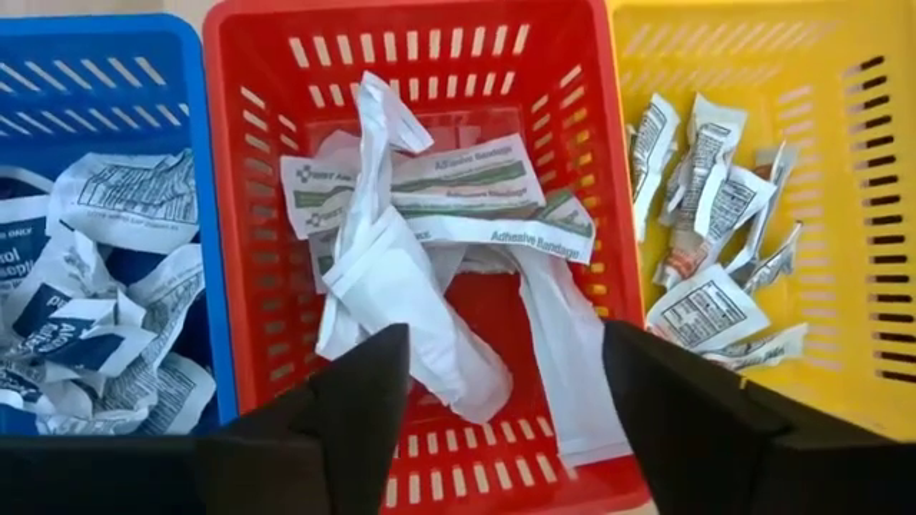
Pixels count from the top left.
To get my fingers lined up with the blue bin at pixel (103, 90), which way and how far do I move sideways?
(a) right 12 centimetres
(b) left 12 centimetres
b
nearest to the jaws — the yellow bin at pixel (799, 62) or the white wrapper at pixel (704, 315)?
(a) the white wrapper
(b) the yellow bin
a
Robot self-check: advance 9 centimetres in gripper direction; still short of the blue bin at pixel (103, 90)?
(a) Yes
(b) No
b
